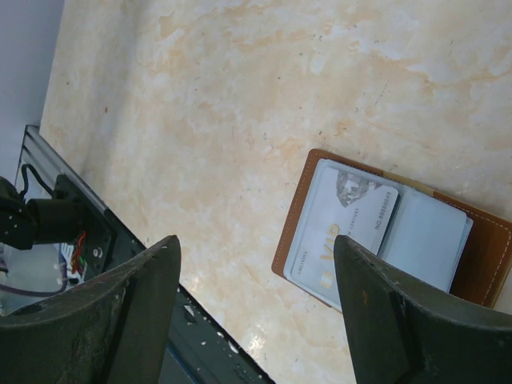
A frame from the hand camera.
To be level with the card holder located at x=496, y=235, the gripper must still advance 2.0 cm.
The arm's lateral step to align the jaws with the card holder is 12.6 cm to the right.
